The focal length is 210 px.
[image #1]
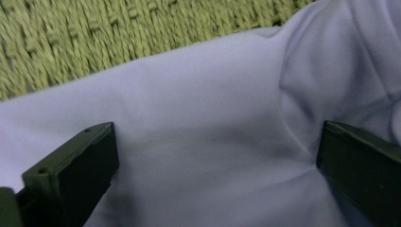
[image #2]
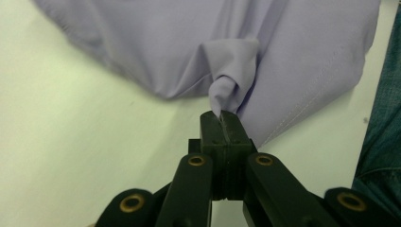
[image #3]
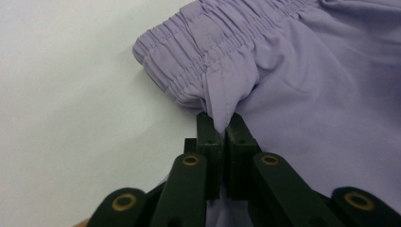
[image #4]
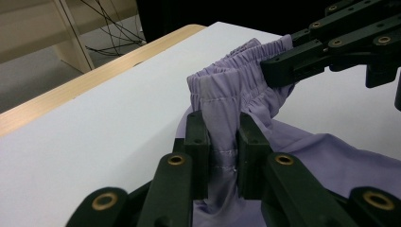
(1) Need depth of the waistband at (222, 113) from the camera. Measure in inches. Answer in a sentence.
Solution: From where the picture was taken, the waistband at (222, 113) is about 3.5 inches away.
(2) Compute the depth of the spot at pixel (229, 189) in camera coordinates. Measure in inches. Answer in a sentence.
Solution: The distance between the camera and the spot at pixel (229, 189) comes out to 3.5 inches.
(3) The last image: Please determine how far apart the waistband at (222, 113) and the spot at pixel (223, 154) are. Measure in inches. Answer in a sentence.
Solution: Going straight from the waistband at (222, 113) to the spot at pixel (223, 154) covers 0.7 inches.
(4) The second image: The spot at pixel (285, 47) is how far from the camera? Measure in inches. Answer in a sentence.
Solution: The range from the camera to the spot at pixel (285, 47) is 4.6 inches.
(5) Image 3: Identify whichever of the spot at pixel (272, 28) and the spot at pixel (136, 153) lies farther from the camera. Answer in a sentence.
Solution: Of the spot at pixel (272, 28) and the spot at pixel (136, 153), the one farther from the camera is the spot at pixel (272, 28).
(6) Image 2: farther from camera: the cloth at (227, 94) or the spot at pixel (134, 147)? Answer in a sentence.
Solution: Comparing the spot at pixel (134, 147) and the cloth at (227, 94), the more distant object is the spot at pixel (134, 147).
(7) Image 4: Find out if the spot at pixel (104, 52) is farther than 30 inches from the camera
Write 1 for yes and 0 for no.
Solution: 1
